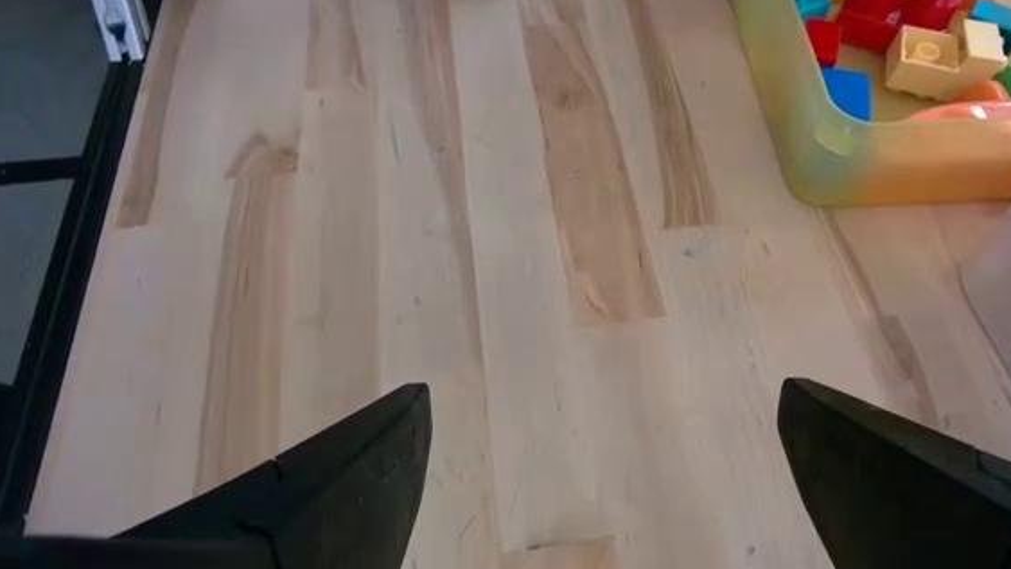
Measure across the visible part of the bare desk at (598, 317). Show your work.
True size ≈ 42.6 cm
Opposite edges: (81, 317), (974, 317)
Apparent size = 974 - 81 = 893 px
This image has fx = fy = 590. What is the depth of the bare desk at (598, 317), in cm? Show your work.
Distance from the camera = focal length · true size / apparent size = 590 · 42.6 / 893 = 28.1 cm
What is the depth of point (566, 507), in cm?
23.7
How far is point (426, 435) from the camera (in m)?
0.104
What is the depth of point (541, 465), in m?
0.244
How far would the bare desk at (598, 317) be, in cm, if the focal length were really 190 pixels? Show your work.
Distance from the camera = focal length · true size / apparent size = 190 · 42.6 / 893 = 9.1 cm
